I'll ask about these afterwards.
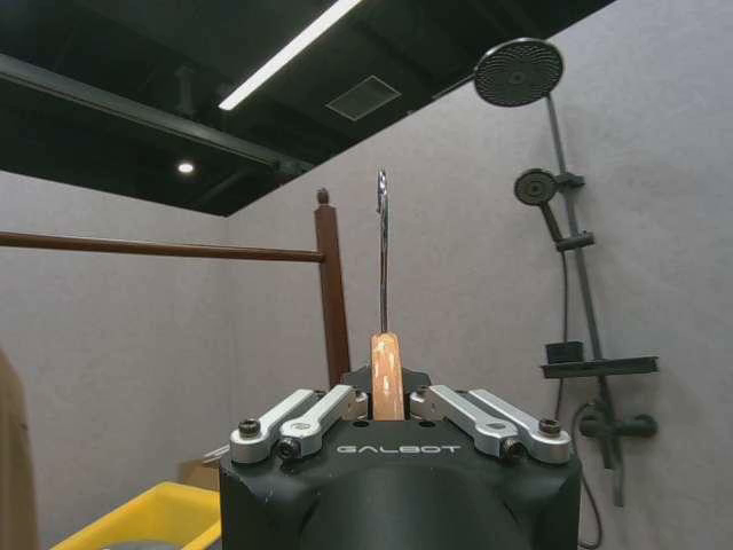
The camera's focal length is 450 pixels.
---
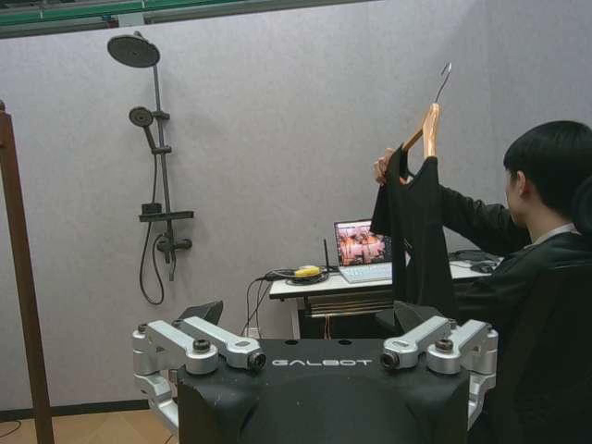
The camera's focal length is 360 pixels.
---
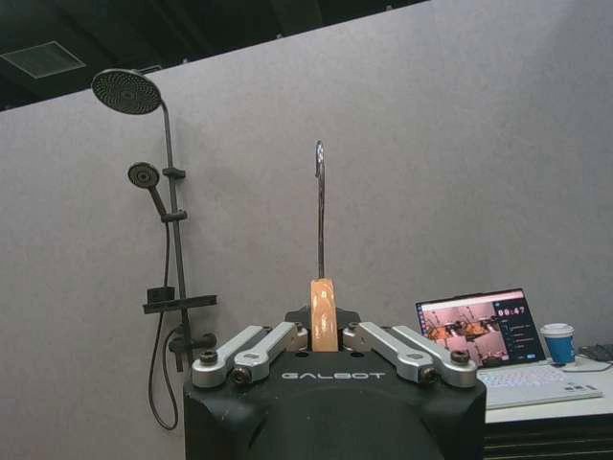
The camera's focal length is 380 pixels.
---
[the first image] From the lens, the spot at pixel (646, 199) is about 125cm away.
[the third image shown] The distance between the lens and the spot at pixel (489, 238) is 139cm.
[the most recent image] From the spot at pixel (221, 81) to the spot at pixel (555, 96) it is 135cm.
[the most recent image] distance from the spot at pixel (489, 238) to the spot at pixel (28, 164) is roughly 211cm
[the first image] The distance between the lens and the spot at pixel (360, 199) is 204cm.
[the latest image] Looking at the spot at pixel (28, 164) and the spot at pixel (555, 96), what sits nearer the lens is the spot at pixel (555, 96).
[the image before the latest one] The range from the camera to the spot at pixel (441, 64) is 190cm.
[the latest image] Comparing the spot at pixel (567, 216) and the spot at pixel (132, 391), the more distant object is the spot at pixel (132, 391).
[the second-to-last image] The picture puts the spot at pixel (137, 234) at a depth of 207cm.
